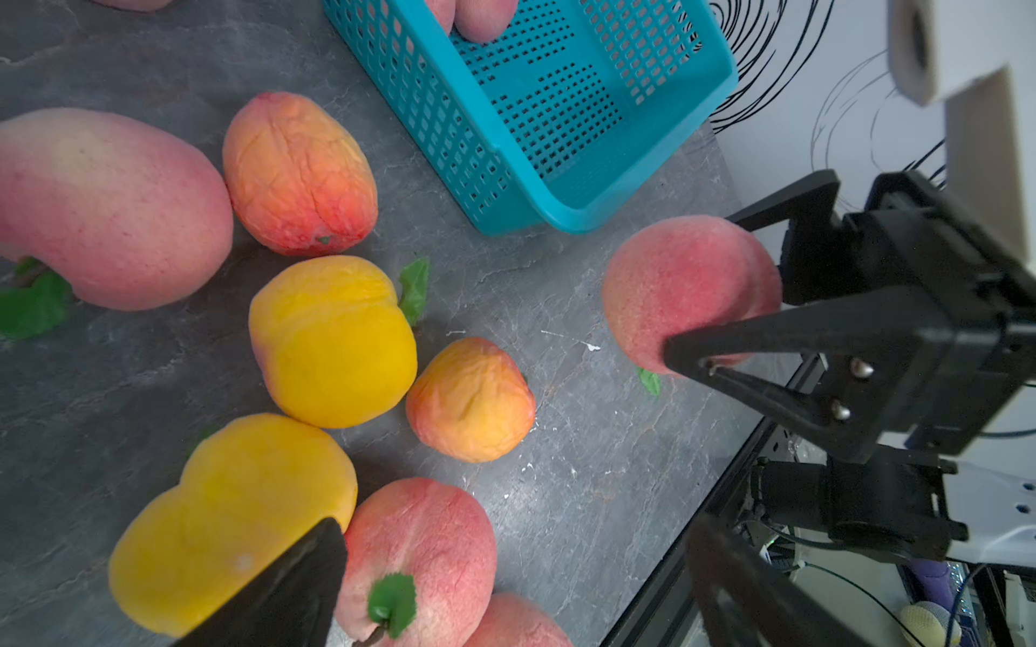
Relative to the leaf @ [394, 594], the basket @ [544, 117] in camera depth is farther.
the wrinkled orange-red peach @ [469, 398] is the destination; in depth from the camera, the basket @ [544, 117] goes closer
The way the wrinkled orange-red peach must go, vertically in the frame, to land at the basket @ [544, 117] is up.
Sliding the leaf over to the basket @ [544, 117] would move it in the image in this vertical direction: up.
